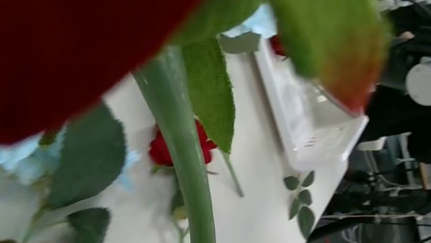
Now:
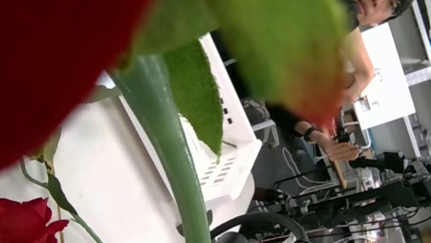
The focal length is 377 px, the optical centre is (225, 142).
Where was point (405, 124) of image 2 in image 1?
out of view
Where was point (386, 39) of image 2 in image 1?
out of view
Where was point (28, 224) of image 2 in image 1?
[200, 135]
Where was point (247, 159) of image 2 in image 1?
[354, 131]
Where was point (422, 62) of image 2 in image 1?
out of view
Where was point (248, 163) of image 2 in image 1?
[355, 135]
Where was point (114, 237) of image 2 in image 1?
[239, 172]
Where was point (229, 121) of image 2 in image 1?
hidden
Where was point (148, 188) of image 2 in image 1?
[266, 139]
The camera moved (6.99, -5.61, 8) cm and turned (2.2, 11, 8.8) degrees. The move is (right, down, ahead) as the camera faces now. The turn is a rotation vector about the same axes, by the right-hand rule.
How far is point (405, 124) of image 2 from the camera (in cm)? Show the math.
Same point in image 1: out of view, so can't triangulate
Estimated depth ≈ 453.1 cm
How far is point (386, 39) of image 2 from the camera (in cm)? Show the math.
Same point in image 1: out of view, so can't triangulate
Estimated depth ≈ 288.0 cm
